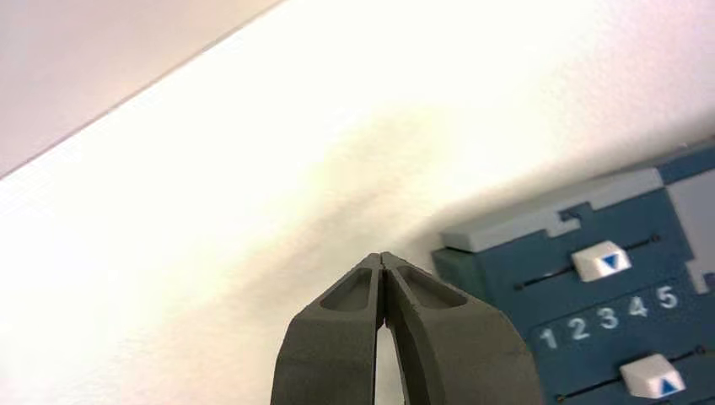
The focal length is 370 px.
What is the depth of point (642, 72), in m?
0.270
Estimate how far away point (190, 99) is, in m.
0.281
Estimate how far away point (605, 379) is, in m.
0.171
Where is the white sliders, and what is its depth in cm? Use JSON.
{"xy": [604, 261], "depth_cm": 16.7}
